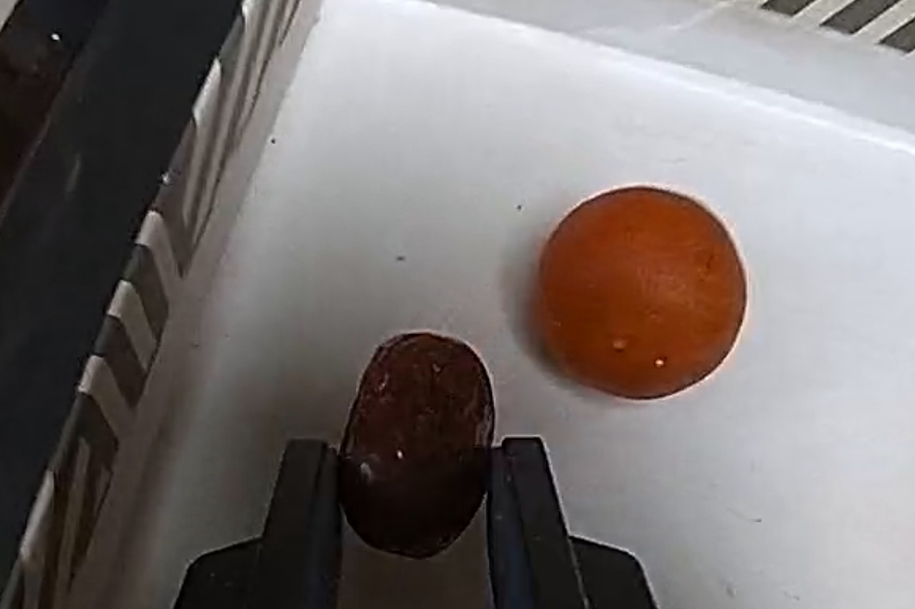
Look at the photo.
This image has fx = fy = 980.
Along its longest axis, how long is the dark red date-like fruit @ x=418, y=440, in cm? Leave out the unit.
2.8
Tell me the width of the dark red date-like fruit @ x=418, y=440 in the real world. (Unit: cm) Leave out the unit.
1.8
